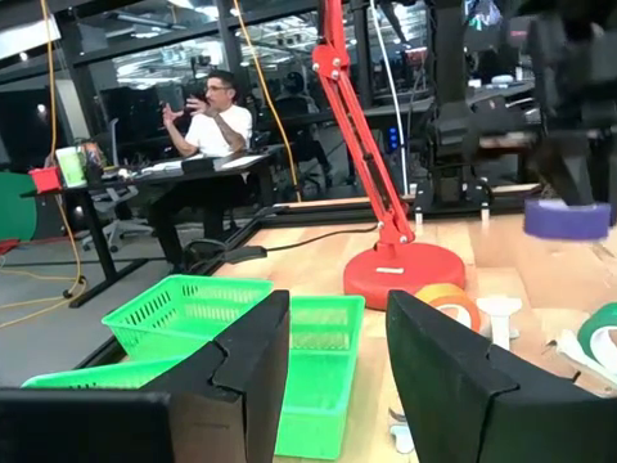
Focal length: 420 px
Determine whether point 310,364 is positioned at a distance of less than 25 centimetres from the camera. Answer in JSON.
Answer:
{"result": false}
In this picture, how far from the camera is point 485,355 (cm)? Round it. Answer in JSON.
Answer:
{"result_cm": 7}
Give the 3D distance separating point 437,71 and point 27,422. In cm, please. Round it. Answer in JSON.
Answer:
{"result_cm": 70}
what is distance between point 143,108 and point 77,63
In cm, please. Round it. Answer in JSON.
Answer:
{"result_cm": 66}
